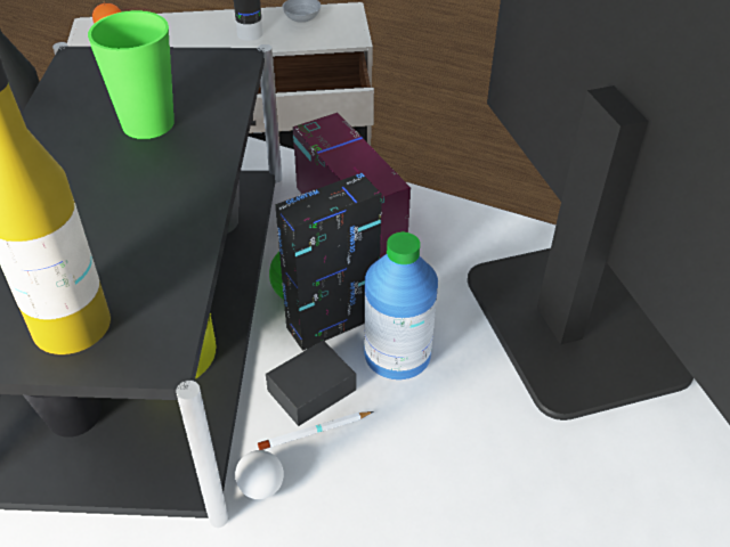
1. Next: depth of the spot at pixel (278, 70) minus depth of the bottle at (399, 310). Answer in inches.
45.7
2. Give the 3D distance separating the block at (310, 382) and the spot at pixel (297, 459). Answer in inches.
3.0
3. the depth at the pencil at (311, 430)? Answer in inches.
30.5
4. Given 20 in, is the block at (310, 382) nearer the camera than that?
No.
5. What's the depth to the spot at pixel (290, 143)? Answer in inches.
82.3
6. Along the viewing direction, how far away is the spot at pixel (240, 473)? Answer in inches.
27.9
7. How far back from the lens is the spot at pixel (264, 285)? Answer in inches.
36.2
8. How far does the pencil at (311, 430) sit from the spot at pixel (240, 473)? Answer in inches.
3.6
